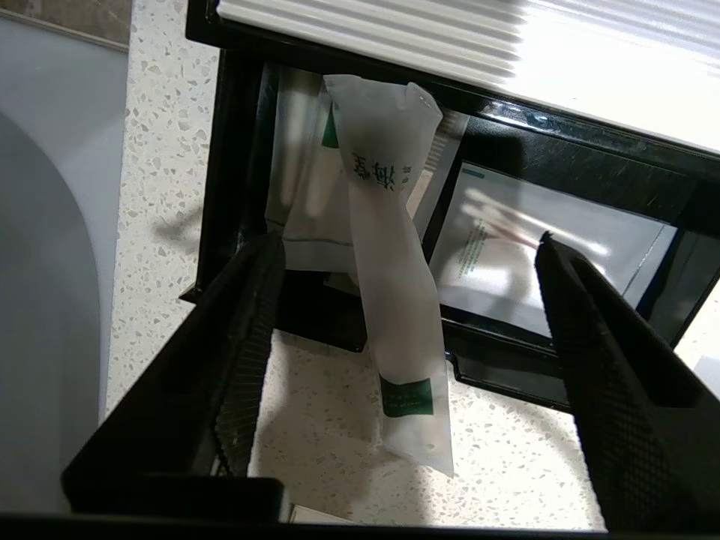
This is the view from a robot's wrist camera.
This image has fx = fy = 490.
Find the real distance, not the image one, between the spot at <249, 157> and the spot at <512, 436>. approx 20.7 cm
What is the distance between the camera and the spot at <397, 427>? I'd say 24.2 cm.
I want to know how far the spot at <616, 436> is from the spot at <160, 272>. I'd say 24.7 cm.
